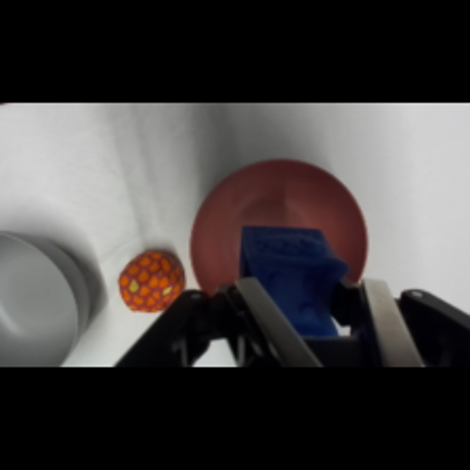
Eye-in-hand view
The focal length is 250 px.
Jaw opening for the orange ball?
6.5 cm
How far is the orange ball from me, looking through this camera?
25.9 cm
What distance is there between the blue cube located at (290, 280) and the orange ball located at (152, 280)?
17.1 cm
